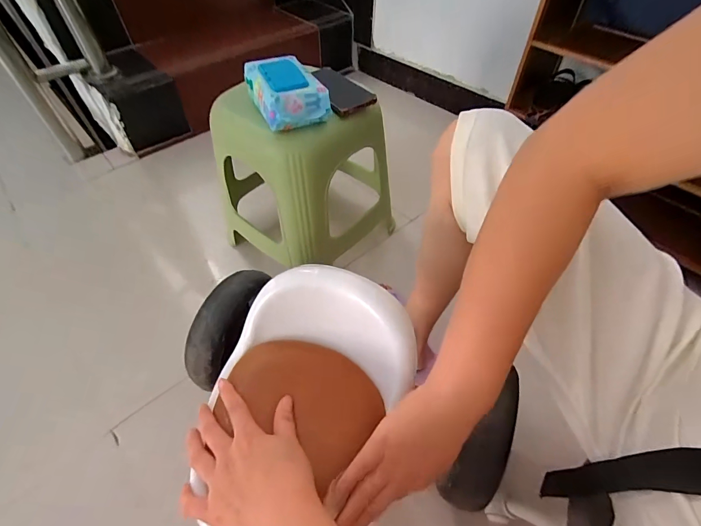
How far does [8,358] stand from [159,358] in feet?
0.915

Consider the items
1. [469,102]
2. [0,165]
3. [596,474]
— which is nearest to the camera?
[596,474]

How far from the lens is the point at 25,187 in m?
1.106

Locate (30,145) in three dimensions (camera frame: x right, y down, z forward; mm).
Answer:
(-921, -337, 1039)

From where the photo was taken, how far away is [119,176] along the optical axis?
120.3 centimetres

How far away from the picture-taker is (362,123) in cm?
64.5

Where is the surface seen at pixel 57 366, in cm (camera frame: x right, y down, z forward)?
(-63.5, 22.4, 78.2)

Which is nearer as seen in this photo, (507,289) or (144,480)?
(507,289)

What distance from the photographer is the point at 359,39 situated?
4.899ft

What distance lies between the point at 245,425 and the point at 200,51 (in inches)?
51.30

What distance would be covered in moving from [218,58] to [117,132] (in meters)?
0.417

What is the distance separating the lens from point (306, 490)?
27.2 cm

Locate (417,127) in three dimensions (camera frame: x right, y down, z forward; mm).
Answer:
(247, -500, 1336)

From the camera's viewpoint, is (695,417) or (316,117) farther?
(316,117)

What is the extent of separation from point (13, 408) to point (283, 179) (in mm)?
712

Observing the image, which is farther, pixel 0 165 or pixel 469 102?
pixel 469 102

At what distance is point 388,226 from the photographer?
91.2cm

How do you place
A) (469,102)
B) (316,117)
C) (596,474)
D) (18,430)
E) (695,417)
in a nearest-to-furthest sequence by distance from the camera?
(695,417) → (596,474) → (316,117) → (18,430) → (469,102)

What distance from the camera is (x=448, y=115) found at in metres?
1.316

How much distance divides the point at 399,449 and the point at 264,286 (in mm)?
213

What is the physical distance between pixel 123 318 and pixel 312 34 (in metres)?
1.148

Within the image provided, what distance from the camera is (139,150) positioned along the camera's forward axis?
1.170 m

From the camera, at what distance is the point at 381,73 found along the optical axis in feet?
4.706
